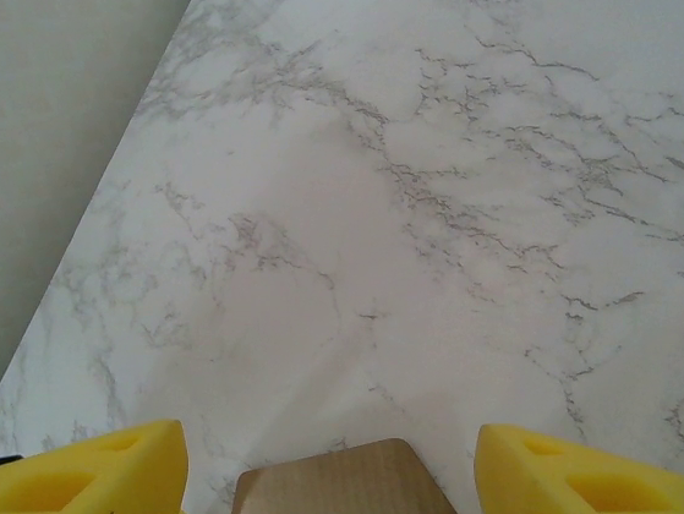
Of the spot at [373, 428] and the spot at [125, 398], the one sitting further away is the spot at [125, 398].
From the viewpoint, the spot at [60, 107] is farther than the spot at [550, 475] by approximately 51.4 centimetres.
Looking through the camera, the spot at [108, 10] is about 59.6 centimetres away.
